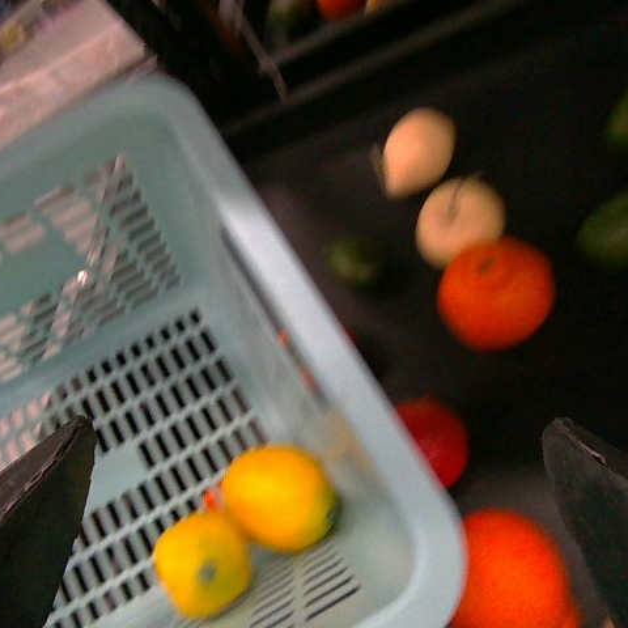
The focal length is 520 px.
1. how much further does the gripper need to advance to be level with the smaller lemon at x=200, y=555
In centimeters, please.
11.9 cm
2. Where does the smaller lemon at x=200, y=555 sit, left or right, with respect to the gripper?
left
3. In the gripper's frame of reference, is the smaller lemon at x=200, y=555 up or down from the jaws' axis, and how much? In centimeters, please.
down: 20.3 cm
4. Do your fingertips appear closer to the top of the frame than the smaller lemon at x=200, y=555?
yes
